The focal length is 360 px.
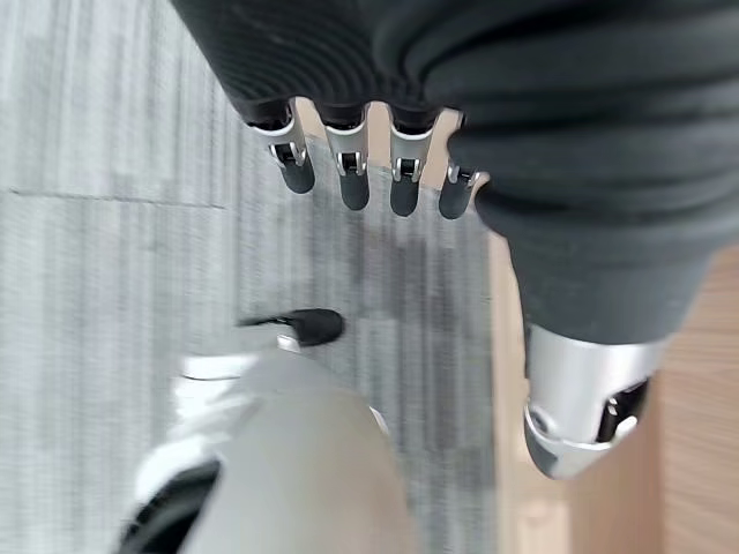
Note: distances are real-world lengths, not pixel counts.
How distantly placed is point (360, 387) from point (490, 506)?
1.165 ft

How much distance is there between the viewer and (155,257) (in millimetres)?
583

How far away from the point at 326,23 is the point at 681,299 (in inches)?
2.95

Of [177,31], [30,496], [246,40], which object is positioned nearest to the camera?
[246,40]

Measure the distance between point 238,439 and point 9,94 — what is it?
2.495ft

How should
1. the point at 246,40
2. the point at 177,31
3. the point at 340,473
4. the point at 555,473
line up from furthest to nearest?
the point at 177,31 → the point at 340,473 → the point at 555,473 → the point at 246,40

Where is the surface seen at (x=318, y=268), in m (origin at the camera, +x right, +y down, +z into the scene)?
(-0.106, -0.052, 0.642)

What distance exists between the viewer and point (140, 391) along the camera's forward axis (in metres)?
0.569

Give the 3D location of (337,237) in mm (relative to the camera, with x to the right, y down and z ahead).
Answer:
(-72, -109, 652)

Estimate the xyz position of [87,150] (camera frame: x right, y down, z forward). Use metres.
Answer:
(-0.455, -0.230, 0.568)

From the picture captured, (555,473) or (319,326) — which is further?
(319,326)

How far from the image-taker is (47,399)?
21.28 inches

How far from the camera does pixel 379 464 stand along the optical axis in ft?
0.442

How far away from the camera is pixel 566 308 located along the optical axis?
0.223ft

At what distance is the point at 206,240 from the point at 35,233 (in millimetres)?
239

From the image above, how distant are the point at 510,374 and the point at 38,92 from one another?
0.909 m

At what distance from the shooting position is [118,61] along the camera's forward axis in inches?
23.02

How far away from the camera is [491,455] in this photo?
0.715 m

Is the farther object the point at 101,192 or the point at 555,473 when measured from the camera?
the point at 101,192

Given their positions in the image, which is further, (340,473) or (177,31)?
(177,31)

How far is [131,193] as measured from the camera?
579 mm

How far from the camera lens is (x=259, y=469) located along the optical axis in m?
0.112
